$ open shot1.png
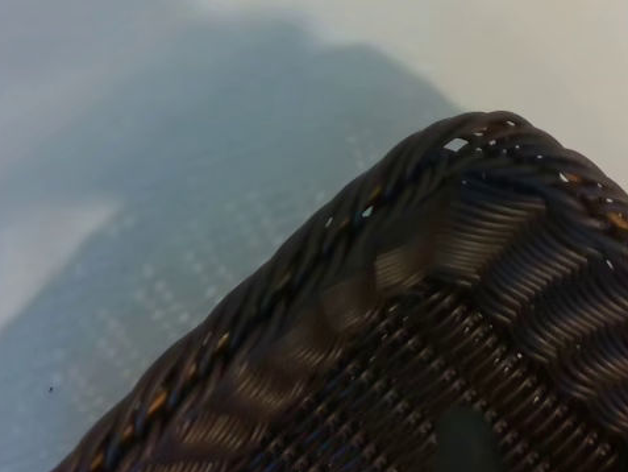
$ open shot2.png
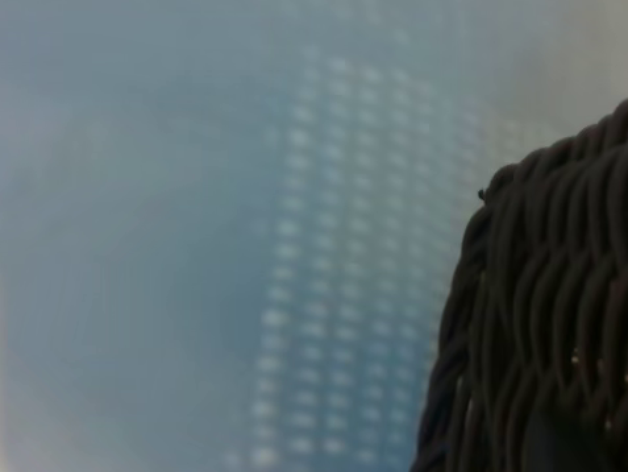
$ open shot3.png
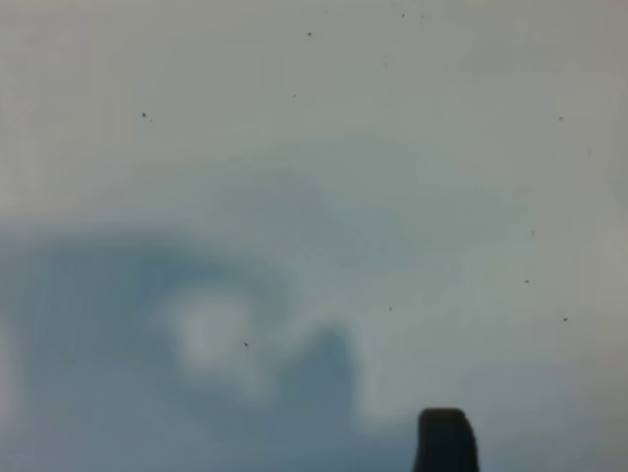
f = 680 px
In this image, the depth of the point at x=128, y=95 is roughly 28 cm.
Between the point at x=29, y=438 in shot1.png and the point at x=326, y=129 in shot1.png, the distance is 16 cm.
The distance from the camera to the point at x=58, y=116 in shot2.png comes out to 15 cm.
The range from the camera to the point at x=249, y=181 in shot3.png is 27 cm.
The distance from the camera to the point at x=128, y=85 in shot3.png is 28 cm.
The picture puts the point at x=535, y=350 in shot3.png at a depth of 26 cm.
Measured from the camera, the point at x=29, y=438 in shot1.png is 25 cm away.
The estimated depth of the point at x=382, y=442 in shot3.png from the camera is 25 cm.
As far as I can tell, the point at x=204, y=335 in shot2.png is 18 cm from the camera.
